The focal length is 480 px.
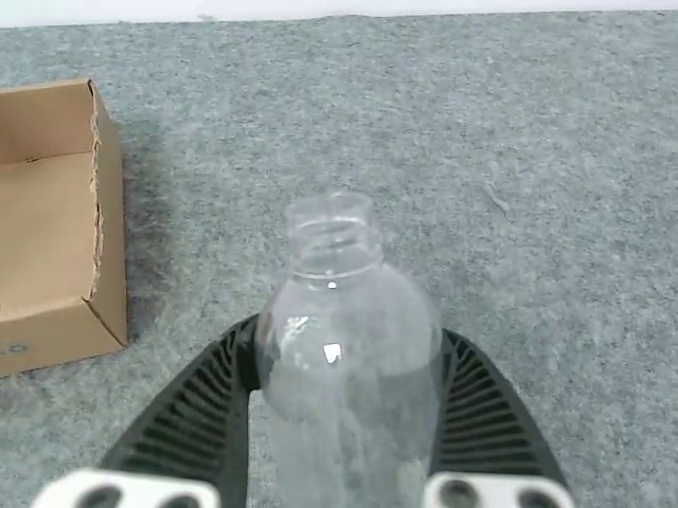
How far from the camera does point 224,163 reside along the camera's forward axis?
319 millimetres

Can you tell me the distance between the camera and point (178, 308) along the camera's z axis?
260 mm

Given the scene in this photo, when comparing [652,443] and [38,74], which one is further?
[38,74]

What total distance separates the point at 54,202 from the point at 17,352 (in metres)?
0.12

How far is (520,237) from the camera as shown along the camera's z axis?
0.953 feet

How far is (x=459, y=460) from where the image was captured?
0.276ft

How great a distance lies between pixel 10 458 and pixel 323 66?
1.084ft

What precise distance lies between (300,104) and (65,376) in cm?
23.4

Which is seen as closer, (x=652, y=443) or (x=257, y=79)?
(x=652, y=443)

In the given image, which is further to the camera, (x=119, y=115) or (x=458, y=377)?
(x=119, y=115)

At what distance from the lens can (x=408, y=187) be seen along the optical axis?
12.26 inches

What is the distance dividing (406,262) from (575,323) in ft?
0.32

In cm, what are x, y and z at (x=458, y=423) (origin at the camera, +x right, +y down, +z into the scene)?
(2.1, 3.3, 9.3)

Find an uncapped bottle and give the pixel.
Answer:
[334,249]

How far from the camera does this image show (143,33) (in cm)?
41.9

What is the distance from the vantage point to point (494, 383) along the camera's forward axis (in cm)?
10.4

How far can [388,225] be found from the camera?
0.29 meters

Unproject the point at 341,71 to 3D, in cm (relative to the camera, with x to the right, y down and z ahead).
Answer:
(-0.5, -14.8, 38.5)
